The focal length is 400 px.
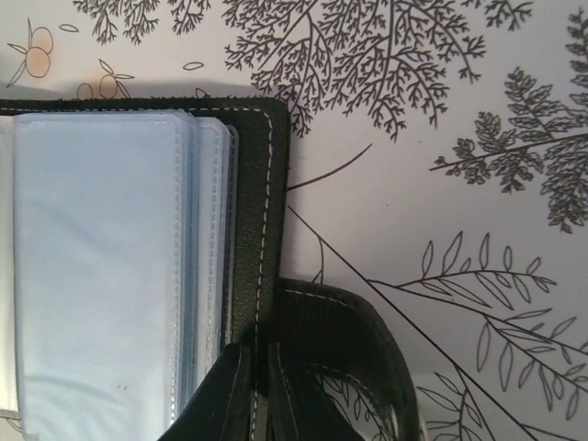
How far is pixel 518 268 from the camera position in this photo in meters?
0.079

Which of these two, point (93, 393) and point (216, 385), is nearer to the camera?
point (216, 385)

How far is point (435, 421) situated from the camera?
8.6 centimetres

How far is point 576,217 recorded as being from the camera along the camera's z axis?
75mm

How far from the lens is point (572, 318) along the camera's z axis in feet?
0.252

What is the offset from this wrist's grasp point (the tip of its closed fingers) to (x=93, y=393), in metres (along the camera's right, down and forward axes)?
(-0.046, 0.011, 0.005)

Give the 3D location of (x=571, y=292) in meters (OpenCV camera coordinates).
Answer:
(0.050, 0.013, 0.076)

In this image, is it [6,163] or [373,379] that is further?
[6,163]

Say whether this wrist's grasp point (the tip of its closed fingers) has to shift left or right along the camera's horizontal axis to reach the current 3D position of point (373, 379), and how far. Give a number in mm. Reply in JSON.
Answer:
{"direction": "right", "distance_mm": 24}

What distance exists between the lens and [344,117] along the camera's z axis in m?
0.086

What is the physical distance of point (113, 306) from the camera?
3.73 inches

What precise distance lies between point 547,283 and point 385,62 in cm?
5.3

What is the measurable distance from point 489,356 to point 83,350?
0.316 ft

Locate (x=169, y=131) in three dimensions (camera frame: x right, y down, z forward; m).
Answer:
(-0.028, -0.020, 0.087)

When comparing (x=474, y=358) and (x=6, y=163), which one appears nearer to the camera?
(x=474, y=358)

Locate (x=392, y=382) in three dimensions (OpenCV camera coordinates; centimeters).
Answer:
(2.0, 3.3, 8.1)

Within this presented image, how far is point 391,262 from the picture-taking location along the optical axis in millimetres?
86

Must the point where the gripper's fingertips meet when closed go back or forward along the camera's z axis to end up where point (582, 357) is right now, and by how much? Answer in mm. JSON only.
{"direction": "back", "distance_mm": 18}

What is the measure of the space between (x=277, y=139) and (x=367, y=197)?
24 millimetres

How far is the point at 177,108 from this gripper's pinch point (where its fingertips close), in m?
0.067

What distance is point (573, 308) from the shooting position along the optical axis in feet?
0.251

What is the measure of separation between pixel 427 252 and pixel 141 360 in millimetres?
72

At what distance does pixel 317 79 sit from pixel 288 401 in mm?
65

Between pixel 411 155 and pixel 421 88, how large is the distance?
0.043 feet

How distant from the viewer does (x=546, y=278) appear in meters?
0.077
